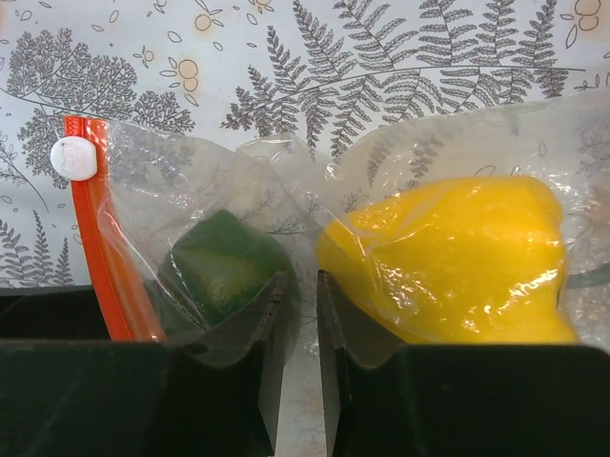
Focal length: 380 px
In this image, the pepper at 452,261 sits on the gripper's right.
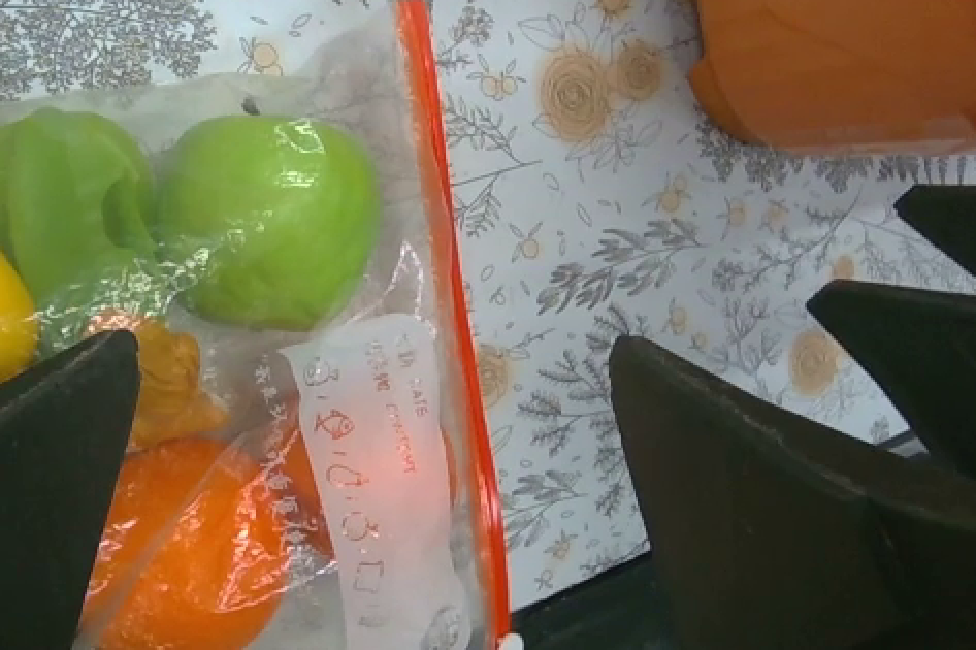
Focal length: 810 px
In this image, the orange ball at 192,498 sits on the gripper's left.
